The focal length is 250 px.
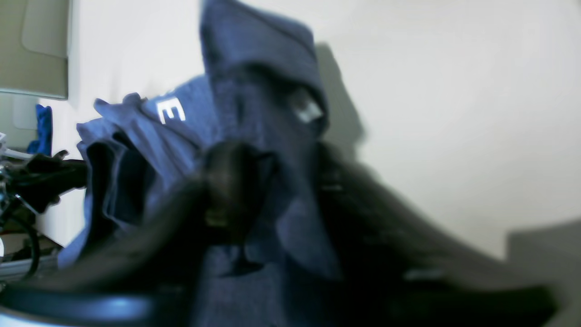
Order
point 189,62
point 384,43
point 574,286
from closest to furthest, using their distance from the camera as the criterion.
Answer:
point 574,286 → point 384,43 → point 189,62

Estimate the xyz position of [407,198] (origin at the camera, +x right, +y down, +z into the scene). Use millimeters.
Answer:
(42, 13, 90)

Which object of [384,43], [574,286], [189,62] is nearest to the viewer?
[574,286]

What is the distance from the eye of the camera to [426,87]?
0.087 metres

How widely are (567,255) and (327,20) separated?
115mm

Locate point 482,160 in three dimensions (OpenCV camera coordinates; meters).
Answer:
(0.060, -0.001, 0.077)

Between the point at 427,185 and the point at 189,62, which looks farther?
the point at 189,62

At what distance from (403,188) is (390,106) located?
31mm

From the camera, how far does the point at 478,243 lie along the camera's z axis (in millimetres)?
78

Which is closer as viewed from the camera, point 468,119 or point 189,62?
point 468,119

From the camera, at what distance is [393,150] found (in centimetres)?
9.4

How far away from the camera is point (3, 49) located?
1.276 ft

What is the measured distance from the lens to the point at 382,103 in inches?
3.79

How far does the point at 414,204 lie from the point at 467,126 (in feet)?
0.100

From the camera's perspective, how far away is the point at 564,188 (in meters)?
0.066

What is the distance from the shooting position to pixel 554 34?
0.067 meters

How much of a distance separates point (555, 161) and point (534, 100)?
0.018 meters

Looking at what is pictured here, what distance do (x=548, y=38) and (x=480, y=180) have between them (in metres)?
0.043

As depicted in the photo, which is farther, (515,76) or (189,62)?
(189,62)

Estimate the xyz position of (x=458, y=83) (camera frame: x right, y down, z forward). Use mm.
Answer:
(55, -26, 81)

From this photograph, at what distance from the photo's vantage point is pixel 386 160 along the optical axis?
0.095m

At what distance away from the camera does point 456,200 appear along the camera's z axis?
0.266 ft
